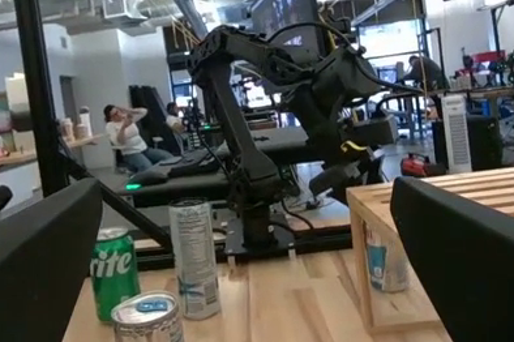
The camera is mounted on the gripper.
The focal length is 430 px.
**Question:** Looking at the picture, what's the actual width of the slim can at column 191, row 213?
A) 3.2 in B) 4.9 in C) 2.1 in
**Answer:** C

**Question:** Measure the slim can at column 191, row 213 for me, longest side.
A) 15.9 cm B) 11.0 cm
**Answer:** A

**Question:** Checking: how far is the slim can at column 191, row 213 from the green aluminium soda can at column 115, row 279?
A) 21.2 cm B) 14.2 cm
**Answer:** B

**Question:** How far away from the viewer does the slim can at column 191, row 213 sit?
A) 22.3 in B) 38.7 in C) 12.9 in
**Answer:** A

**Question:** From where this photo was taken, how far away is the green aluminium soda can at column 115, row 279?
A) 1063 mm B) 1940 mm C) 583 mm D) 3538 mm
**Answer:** C

